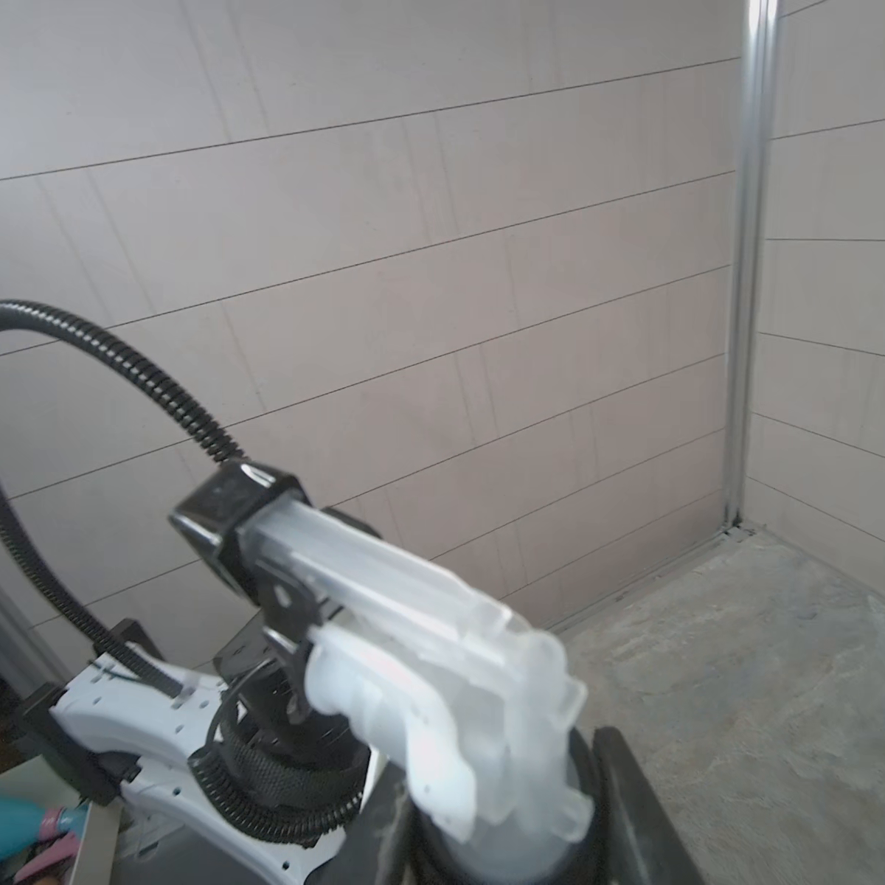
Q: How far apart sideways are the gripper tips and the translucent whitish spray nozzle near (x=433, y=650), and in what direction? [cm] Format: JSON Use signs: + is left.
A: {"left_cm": 1.4}
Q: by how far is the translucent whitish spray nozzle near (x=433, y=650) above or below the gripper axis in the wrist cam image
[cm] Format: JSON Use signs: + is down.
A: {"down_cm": -2.1}
